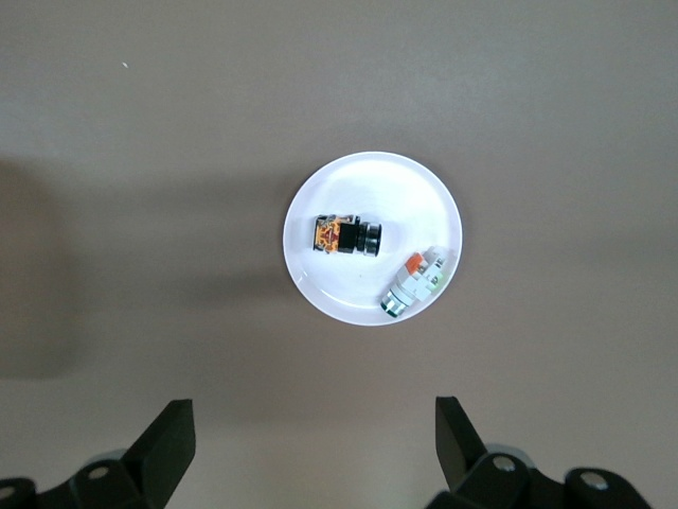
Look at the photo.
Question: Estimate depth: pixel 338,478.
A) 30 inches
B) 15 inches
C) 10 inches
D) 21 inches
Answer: D)

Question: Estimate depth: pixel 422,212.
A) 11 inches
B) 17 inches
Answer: B)

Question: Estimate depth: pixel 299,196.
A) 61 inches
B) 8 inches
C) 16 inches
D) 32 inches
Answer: C)

